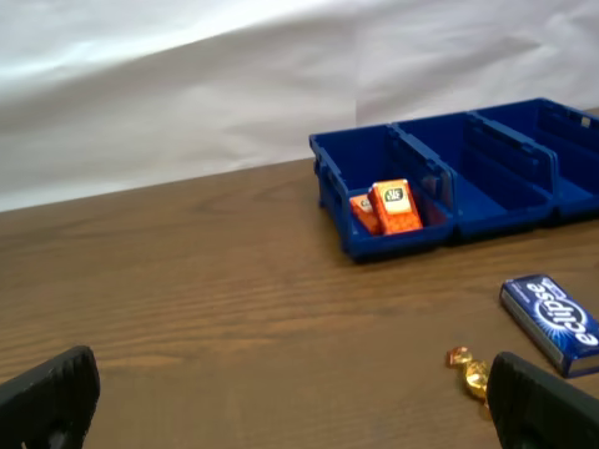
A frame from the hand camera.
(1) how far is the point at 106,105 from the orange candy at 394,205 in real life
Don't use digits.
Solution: forty-one centimetres
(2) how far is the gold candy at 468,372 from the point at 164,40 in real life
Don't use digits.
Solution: fifty centimetres
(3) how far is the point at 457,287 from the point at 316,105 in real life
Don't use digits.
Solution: thirty-five centimetres
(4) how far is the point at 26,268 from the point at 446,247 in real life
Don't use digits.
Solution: forty-six centimetres
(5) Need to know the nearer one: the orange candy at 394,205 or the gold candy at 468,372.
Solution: the gold candy
